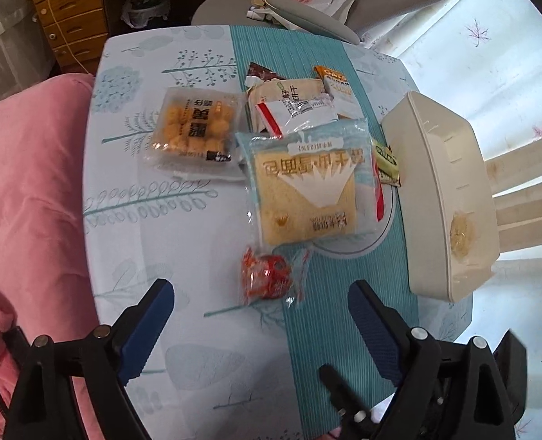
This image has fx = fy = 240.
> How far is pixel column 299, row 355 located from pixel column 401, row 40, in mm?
740 mm
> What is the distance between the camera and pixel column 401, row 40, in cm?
43.8 cm
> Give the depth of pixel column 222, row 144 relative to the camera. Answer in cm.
22.3 cm
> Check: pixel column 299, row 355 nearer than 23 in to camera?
yes
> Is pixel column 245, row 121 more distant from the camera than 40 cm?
no
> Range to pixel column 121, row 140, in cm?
23.2 cm
